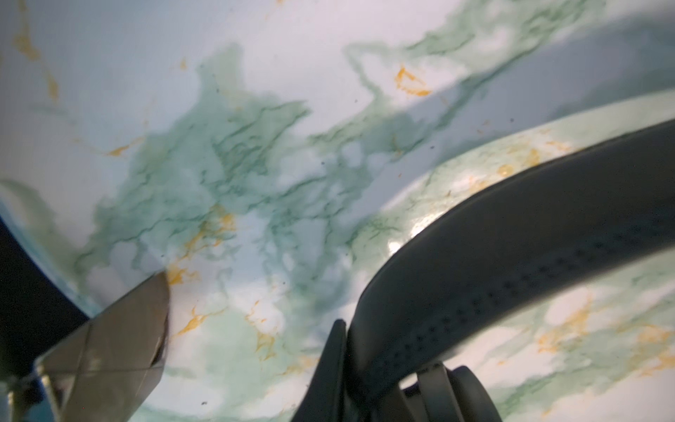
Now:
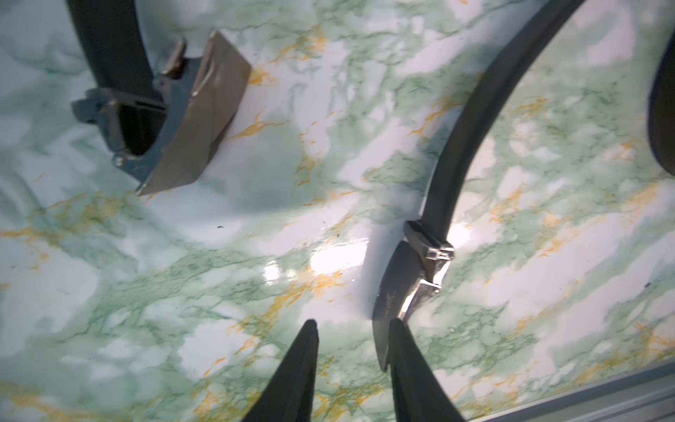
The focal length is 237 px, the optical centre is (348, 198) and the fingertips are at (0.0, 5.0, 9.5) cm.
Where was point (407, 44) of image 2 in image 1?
[346, 184]
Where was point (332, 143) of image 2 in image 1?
[286, 315]
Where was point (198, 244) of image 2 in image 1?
[191, 417]
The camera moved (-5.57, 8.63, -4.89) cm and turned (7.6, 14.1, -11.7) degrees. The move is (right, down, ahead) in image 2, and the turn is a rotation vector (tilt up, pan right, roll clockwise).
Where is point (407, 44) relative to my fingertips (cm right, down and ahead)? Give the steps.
Match in image 1: (346, 184)
Lens distortion: small
Corrected for the turn = (346, 184) rotated by (-7.6, -14.1, 11.7) degrees = (286, 209)
Disparity in y = 209 - 44 = 165 px
Pixels from centre = 209 - 198 = 11 px
Depth = (focal length * move down - pixels from centre * move ahead) / disparity = (237 * 8.63 - 11 * (-4.89)) / 165 = (2045.31 - (-53.79)) / 165 = 2099.1 / 165 = 12.7 cm
Right of the camera: about 3.2 cm
Down from the camera: about -7.7 cm
Offset = (right, down, depth) - fingertips = (3.2, -7.7, 12.7) - (0.0, 5.0, 9.5) = (3.2, -12.7, 3.2) cm
Is that point where the fingertips would close? no
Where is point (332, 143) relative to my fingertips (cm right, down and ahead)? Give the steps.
Match in image 1: (286, 315)
Lens distortion: small
Corrected for the turn = (286, 315) rotated by (-7.6, -14.1, 11.7) degrees = (177, 350)
Disparity in y = 350 - 143 = 207 px
Pixels from centre = 350 - 198 = 152 px
Depth = (focal length * move down - pixels from centre * move ahead) / disparity = (237 * 8.63 - 152 * (-4.89)) / 207 = (2045.31 - (-743.28)) / 207 = 2788.59 / 207 = 13.5 cm
Right of the camera = (x - centre x) * depth / focal length = (332 - 348) * 13.5 / 237 = -0.9 cm
Down from the camera = (y - centre y) * depth / focal length = (143 - 198) * 13.5 / 237 = -3.1 cm
Offset = (right, down, depth) - fingertips = (-0.9, -3.1, 13.5) - (0.0, 5.0, 9.5) = (-0.9, -8.1, 4.0) cm
Is that point where the fingertips would close? no
